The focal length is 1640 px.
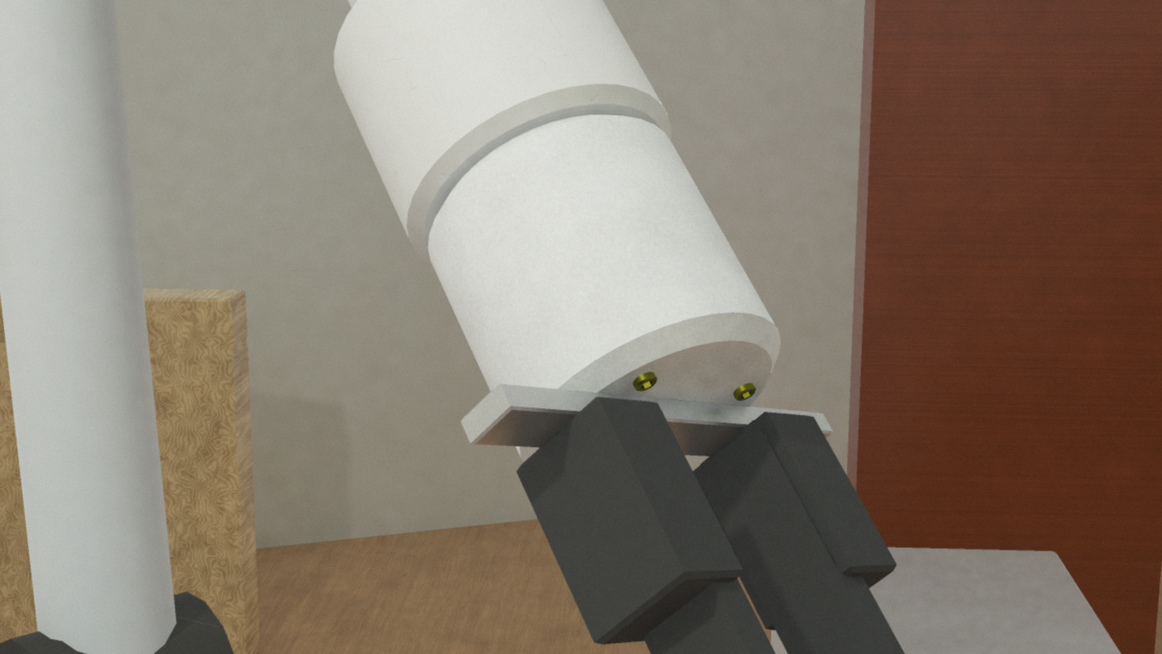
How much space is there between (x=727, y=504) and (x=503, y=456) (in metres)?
2.92

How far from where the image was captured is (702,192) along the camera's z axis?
3.29m

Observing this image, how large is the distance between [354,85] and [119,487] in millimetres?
206

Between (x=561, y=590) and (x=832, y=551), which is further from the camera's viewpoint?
(x=561, y=590)

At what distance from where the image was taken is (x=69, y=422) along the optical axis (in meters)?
0.52

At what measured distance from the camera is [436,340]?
3174mm

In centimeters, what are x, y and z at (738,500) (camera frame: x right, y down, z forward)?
(3.4, 3.8, 35.6)

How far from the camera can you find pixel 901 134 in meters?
2.42

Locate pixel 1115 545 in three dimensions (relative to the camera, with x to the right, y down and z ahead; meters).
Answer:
(0.824, 0.337, 2.533)

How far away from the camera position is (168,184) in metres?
2.95

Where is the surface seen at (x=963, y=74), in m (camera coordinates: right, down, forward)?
(0.558, -0.369, 2.401)

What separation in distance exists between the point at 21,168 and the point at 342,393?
2.64 metres

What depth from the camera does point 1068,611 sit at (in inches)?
59.07

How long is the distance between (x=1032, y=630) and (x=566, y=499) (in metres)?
1.23

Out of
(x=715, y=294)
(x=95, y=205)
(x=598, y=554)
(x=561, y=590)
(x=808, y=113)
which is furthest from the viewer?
(x=808, y=113)

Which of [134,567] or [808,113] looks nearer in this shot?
[134,567]

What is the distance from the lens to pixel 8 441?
2533mm

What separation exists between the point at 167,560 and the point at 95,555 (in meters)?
0.03

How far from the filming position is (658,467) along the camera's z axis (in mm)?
312

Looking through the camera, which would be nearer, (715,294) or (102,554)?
(715,294)

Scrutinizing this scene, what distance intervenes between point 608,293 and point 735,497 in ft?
0.19

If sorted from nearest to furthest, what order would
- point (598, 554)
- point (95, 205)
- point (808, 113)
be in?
point (598, 554), point (95, 205), point (808, 113)

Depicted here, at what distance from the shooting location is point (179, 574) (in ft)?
8.40
